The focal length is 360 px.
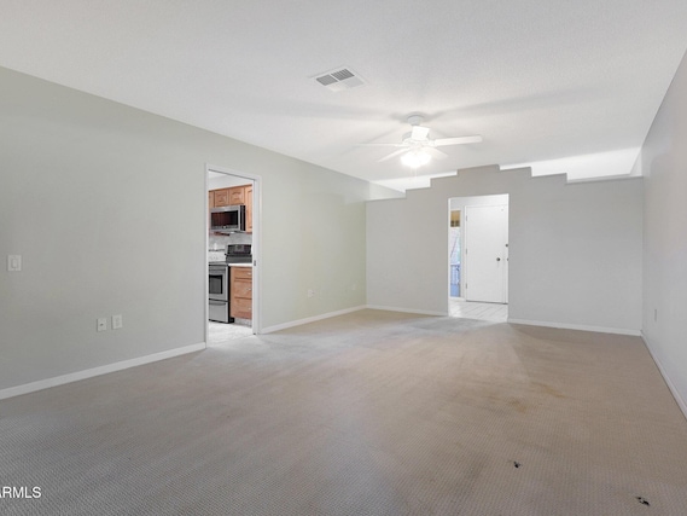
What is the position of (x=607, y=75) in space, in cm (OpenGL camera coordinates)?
(209, 144, -287)

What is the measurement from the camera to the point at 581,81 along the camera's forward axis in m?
2.97

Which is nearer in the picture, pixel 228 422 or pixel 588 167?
pixel 228 422

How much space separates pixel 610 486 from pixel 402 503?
3.26 feet

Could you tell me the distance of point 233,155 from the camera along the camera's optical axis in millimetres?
4403

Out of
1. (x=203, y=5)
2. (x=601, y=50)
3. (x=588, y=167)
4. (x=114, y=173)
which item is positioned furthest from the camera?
(x=588, y=167)

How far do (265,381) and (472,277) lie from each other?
620 centimetres

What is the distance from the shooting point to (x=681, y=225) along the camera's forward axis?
8.60ft

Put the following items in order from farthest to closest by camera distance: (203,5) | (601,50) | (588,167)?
(588,167)
(601,50)
(203,5)

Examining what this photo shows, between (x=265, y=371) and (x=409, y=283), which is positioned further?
(x=409, y=283)

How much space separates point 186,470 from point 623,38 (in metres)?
3.65

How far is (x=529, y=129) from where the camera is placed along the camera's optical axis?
13.5ft

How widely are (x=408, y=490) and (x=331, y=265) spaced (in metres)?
4.58

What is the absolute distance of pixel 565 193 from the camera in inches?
204

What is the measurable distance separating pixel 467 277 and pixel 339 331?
435 cm

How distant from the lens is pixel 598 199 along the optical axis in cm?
495

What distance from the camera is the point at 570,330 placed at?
197 inches

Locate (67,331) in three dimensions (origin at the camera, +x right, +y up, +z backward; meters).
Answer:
(-2.31, -0.61, -2.99)

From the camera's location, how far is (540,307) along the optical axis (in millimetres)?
5334

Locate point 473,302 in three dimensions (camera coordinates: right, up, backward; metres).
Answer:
(2.87, -0.98, -7.96)

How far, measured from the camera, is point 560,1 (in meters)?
2.01

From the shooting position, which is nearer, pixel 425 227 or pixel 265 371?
pixel 265 371

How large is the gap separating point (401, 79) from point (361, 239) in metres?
4.21
